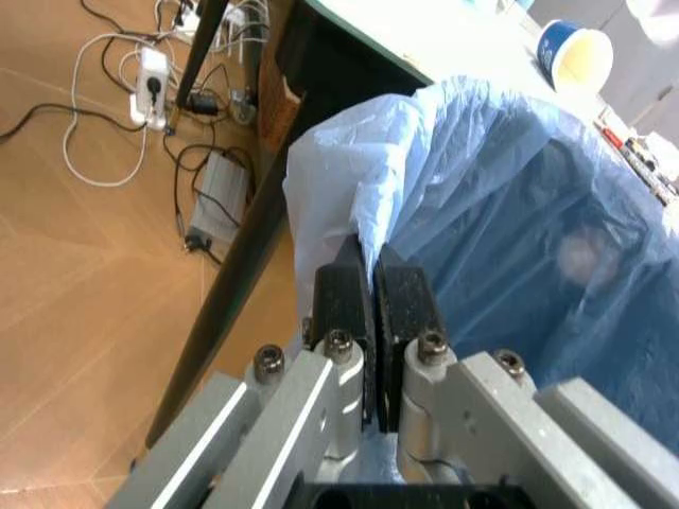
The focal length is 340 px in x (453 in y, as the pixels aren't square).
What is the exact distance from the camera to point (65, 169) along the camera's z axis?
86.7cm

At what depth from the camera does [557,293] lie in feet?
0.712

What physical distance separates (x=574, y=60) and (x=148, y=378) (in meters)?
0.945

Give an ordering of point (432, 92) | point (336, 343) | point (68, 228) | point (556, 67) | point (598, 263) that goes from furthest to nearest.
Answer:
point (68, 228)
point (556, 67)
point (598, 263)
point (432, 92)
point (336, 343)

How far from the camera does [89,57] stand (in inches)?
41.60

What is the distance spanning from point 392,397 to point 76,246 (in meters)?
0.944

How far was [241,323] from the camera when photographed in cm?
94.5

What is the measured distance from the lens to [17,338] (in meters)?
0.670

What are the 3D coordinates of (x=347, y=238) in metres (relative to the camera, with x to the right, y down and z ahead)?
(0.004, -0.005, 0.130)

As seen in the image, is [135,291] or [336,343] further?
[135,291]

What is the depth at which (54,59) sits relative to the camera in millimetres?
986

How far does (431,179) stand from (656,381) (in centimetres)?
15.5

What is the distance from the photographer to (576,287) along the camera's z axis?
21.3cm

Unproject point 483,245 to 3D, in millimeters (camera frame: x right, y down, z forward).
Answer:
(90, -5, 213)

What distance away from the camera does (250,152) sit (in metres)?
1.269

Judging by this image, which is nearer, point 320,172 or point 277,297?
point 320,172

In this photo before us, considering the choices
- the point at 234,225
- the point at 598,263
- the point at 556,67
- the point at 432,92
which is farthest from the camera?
the point at 234,225

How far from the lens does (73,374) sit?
0.693 metres

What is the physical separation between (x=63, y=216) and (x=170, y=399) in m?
0.522

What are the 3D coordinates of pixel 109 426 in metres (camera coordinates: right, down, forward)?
(-0.460, 0.259, 0.687)

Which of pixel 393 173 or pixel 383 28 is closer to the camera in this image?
pixel 393 173

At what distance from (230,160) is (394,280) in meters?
1.109

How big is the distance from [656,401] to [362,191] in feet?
0.646
